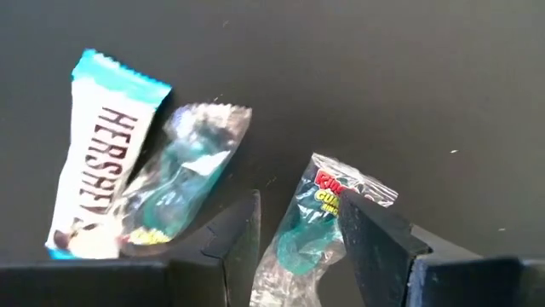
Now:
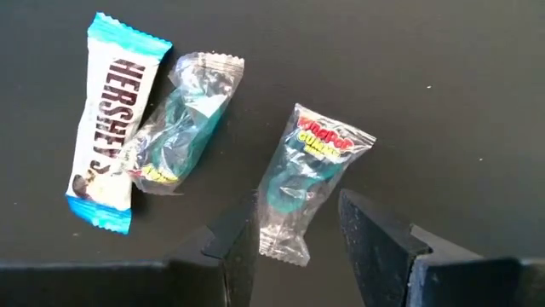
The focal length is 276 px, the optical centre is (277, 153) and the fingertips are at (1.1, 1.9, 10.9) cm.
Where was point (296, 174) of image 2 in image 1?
[311, 235]
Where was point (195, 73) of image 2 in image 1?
[194, 128]
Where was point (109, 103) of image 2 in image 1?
[96, 157]
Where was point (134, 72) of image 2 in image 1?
[125, 124]
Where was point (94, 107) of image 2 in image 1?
[79, 160]
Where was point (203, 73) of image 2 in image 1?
[204, 128]
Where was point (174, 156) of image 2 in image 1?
[167, 217]
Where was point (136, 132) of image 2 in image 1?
[126, 187]
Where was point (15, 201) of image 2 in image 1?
out of view
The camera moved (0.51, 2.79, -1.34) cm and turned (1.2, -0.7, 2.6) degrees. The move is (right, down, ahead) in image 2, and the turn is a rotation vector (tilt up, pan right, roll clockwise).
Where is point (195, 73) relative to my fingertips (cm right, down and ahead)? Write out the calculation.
Match in image 1: (194, 128)
Lens distortion: small
With the camera's turn undone = (194, 128) rotated by (-1.2, 0.7, -2.6) degrees = (197, 138)
Shift in y = 138 - 73 = 65 px
Pixels from centre = 138 - 153 = -15 px
Depth = (focal length * move down - pixels from centre * move ahead) / shift = (276 * 2.79 - (-15) * (-1.34)) / 65 = (770.04 - 20.1) / 65 = 749.94 / 65 = 11.5 cm
Right of the camera = (x - centre x) * depth / focal length = (195 - 277) * 11.5 / 276 = -3.4 cm
Down from the camera = (y - centre y) * depth / focal length = (73 - 153) * 11.5 / 276 = -3.3 cm
Offset = (right, down, depth) - fingertips = (-3.4, -3.3, 11.5) - (1.1, 1.9, 10.9) = (-4.5, -5.2, 0.6) cm
Between the fingers? no
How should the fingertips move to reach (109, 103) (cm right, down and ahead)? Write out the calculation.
Match in image 1: (96, 157)
Lens distortion: small
With the camera's turn undone = (96, 157) rotated by (-1.2, 0.7, -2.6) degrees = (101, 171)
Shift in y = 171 - 103 = 68 px
Pixels from centre = 171 - 153 = 18 px
Depth = (focal length * move down - pixels from centre * move ahead) / shift = (276 * 2.79 - 18 * (-1.34)) / 68 = (770.04 - (-24.12)) / 68 = 794.16 / 68 = 11.7 cm
Right of the camera = (x - centre x) * depth / focal length = (109 - 277) * 11.7 / 276 = -7.1 cm
Down from the camera = (y - centre y) * depth / focal length = (103 - 153) * 11.7 / 276 = -2.1 cm
Offset = (right, down, depth) - fingertips = (-7.1, -2.1, 11.7) - (1.1, 1.9, 10.9) = (-8.2, -4.0, 0.8) cm
Between the fingers? no
